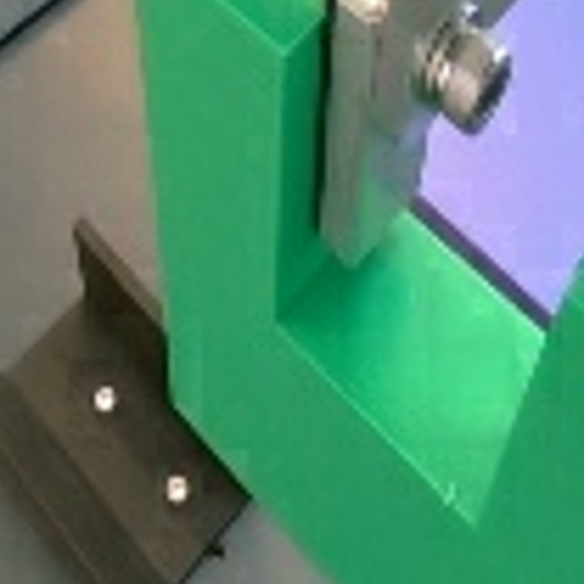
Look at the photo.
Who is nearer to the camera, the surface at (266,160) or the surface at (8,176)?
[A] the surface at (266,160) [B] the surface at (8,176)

A

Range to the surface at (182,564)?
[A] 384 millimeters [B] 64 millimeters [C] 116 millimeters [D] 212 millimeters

A

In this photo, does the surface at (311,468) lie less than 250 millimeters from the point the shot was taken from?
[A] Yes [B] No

A

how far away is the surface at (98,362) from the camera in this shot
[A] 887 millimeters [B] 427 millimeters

B

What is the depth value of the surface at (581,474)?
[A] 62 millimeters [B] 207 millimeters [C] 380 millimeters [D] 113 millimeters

D

